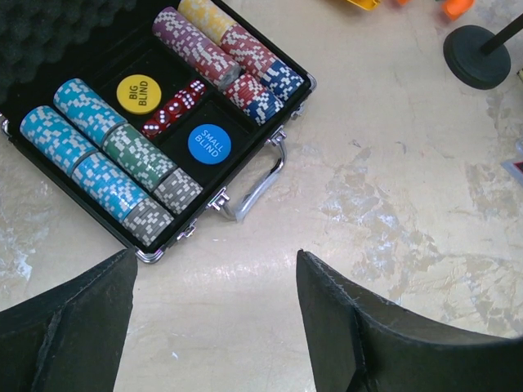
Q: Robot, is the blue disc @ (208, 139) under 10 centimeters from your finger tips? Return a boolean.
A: False
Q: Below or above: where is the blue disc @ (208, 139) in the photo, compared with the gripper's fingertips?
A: Above
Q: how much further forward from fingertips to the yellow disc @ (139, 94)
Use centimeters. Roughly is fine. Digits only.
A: 28
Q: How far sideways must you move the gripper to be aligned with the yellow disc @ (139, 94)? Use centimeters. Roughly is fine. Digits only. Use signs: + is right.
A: -10
